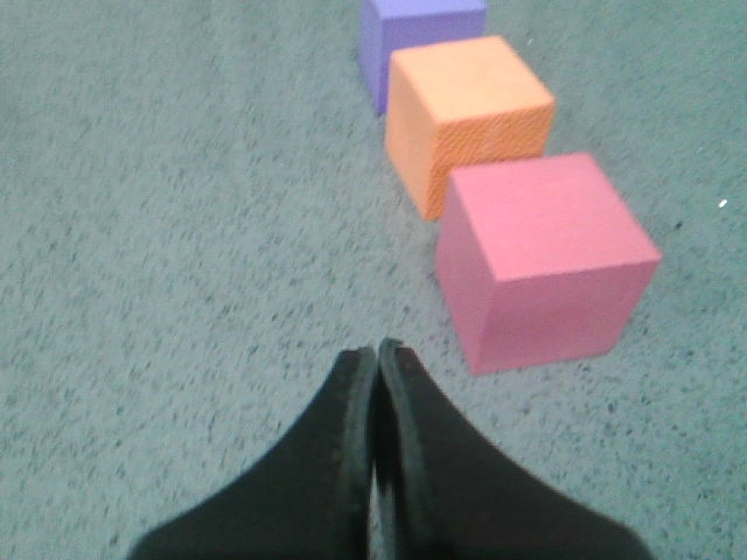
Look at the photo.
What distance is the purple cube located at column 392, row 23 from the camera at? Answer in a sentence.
I'd estimate 12.5 inches.
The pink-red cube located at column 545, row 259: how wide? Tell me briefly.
3.6 inches wide.
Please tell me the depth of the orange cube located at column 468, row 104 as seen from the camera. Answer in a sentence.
I'd say 10.2 inches.
